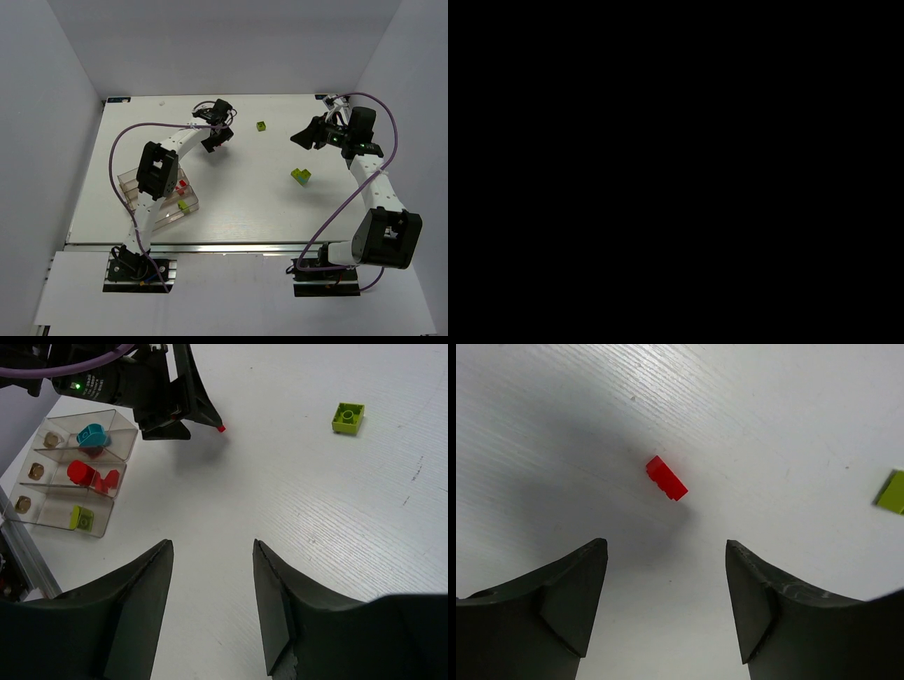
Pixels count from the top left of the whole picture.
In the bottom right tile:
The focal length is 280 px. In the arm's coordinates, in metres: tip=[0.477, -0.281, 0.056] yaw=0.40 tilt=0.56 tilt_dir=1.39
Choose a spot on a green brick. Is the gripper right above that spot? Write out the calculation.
Green brick: at (893, 491)
Where the gripper would land: (649, 519)
Gap right in the image ≈ 0.196 m
Gap up in the image ≈ 0.004 m
Image right, in the arm's axes = (cos(yaw), sin(yaw)) = (cos(0.40), sin(0.40)) = (0.921, 0.389)
Image up, in the arm's axes = (-sin(yaw), cos(yaw)) = (-0.389, 0.921)
Move = gap right · image right + gap up · image up = 0.196 · (0.921, 0.389) + 0.004 · (-0.389, 0.921) = (0.179, 0.080) m
Target = tip + move = (0.477, -0.281) + (0.179, 0.080) = (0.656, -0.201) m
Distance to move = √(0.179² + 0.080²) = 0.196 m
Lined up (within 0.02 m)? 0.196 ≥ 0.02, so no
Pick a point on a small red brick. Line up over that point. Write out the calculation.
Small red brick: at (666, 478)
Where the gripper would land: (649, 519)
Gap right in the image ≈ 0.007 m
Gap up in the image ≈ 0.032 m
Image right, in the arm's axes = (cos(yaw), sin(yaw)) = (cos(0.40), sin(0.40)) = (0.921, 0.389)
Image up, in the arm's axes = (-sin(yaw), cos(yaw)) = (-0.389, 0.921)
Move = gap right · image right + gap up · image up = 0.007 · (0.921, 0.389) + 0.032 · (-0.389, 0.921) = (-0.006, 0.032) m
Target = tip + move = (0.477, -0.281) + (-0.006, 0.032) = (0.471, -0.249) m
Distance to move = √((-0.006)² + 0.032²) = 0.033 m
Lined up to begin with (within 0.02 m)? 0.033 ≥ 0.02, so no
